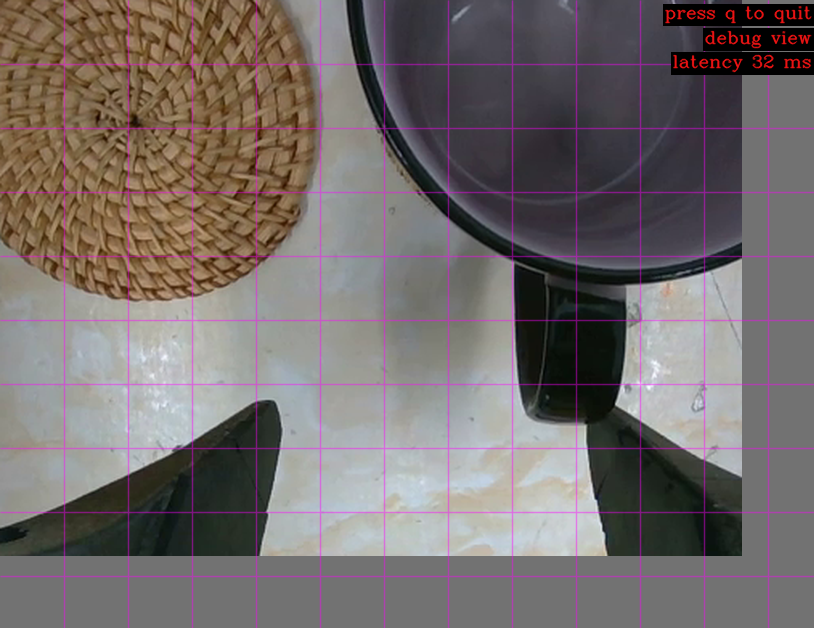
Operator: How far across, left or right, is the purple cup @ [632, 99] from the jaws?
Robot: right by 50 mm
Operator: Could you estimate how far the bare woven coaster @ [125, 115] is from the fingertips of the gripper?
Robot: 124 mm
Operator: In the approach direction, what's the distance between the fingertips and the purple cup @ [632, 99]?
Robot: 71 mm
